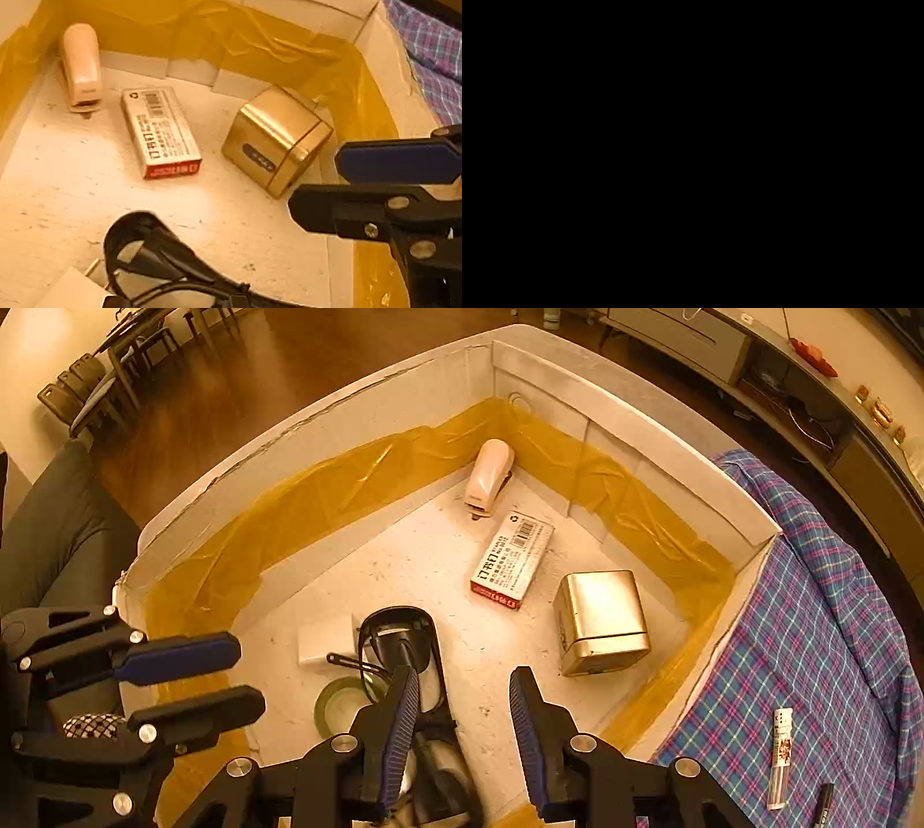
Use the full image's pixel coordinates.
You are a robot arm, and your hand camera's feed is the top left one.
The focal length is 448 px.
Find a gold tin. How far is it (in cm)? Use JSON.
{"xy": [276, 143], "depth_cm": 26.3}
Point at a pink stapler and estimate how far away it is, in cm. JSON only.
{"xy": [82, 67], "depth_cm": 28.2}
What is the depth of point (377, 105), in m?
0.250
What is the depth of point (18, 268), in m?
0.232
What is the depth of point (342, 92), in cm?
30.1
